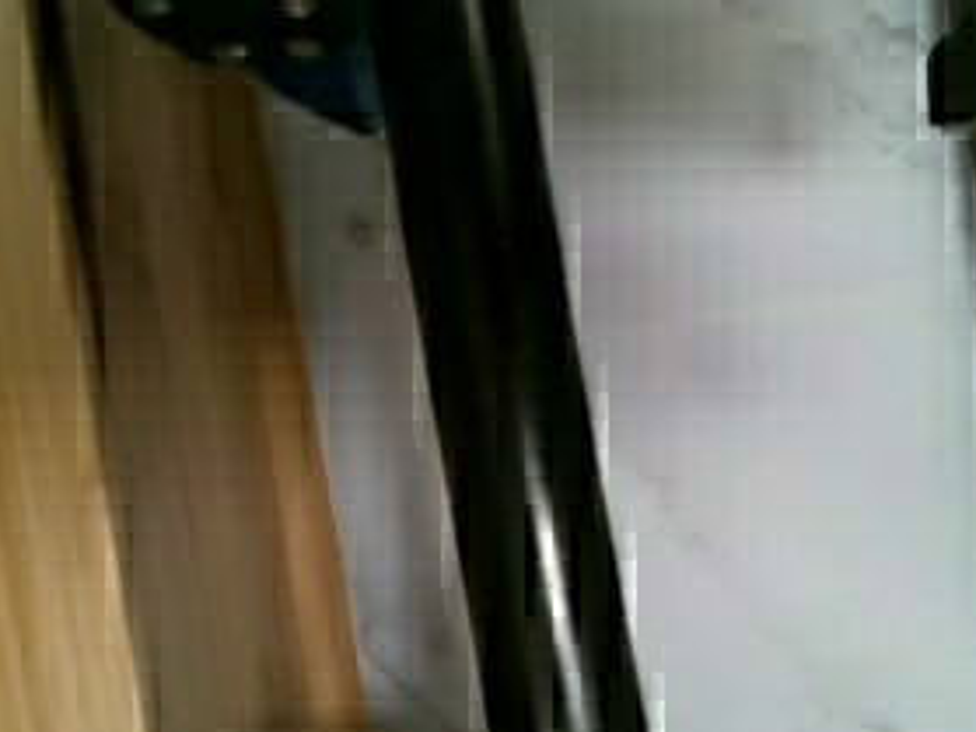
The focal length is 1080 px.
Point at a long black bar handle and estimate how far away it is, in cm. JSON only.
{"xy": [568, 723], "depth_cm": 14.0}
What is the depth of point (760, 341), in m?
0.229
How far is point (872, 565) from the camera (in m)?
0.226
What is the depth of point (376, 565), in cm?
23.3
